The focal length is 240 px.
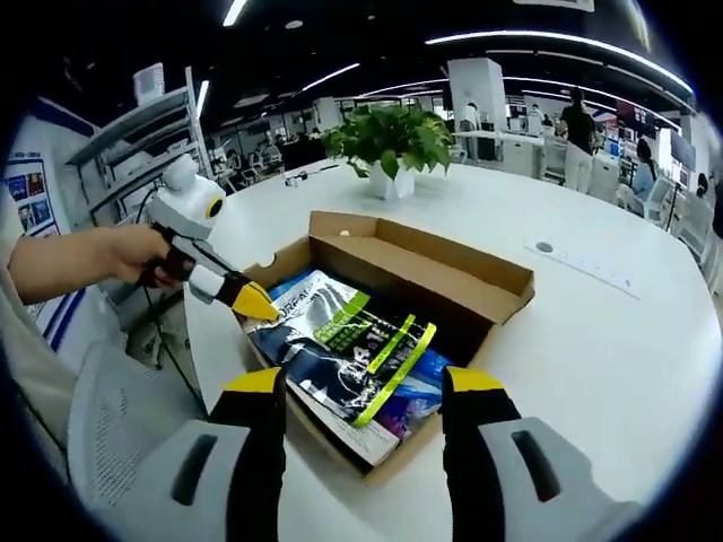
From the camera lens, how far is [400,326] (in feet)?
0.685

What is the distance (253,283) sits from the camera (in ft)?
0.795

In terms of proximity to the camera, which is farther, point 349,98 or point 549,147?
point 349,98

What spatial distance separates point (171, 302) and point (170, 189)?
7.625 ft

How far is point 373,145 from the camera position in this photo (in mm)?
559

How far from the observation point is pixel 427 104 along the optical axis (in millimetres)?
4952

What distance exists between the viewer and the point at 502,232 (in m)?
0.446

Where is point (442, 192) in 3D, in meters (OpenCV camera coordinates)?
(0.249, -0.233, 0.690)

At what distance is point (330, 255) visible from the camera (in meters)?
0.331

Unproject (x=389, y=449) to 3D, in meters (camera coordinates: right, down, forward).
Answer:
(0.018, 0.123, 0.125)

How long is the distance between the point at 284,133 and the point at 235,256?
6.291 meters

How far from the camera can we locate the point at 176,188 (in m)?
0.175

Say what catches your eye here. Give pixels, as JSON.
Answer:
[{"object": "white round table", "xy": [610, 350]}]

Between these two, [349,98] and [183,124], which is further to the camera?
[349,98]

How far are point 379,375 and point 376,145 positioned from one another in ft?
1.807

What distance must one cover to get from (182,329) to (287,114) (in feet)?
19.761

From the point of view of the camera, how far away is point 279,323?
0.740ft

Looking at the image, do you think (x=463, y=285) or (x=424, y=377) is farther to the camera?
(x=463, y=285)
